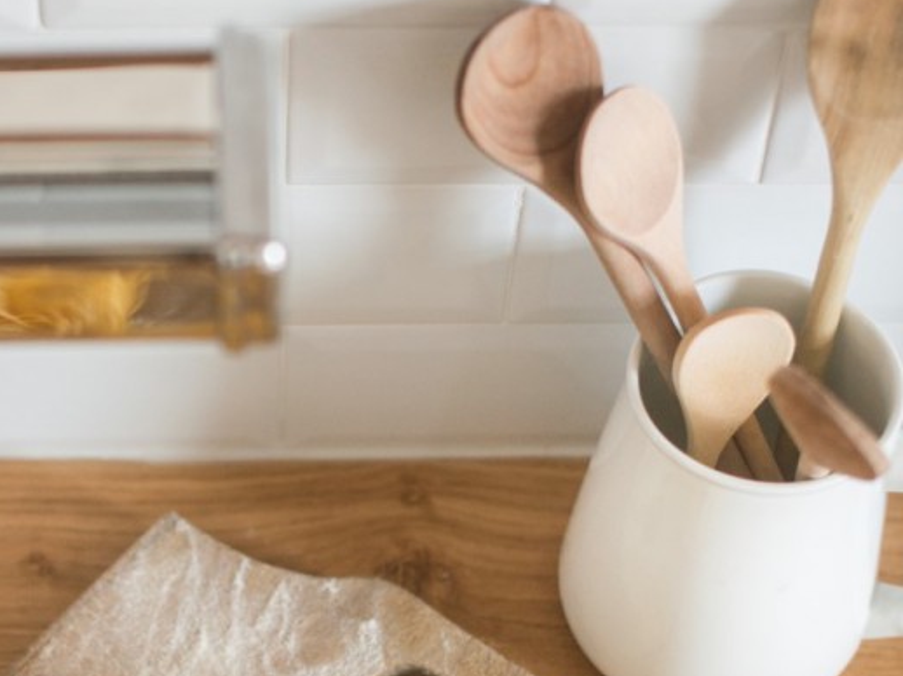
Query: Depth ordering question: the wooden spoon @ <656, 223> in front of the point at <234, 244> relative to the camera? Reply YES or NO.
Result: NO
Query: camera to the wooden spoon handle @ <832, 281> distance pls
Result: 104.9 cm
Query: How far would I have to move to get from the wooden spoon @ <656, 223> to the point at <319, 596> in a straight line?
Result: 20.2 cm
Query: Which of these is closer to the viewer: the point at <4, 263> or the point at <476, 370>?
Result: the point at <4, 263>
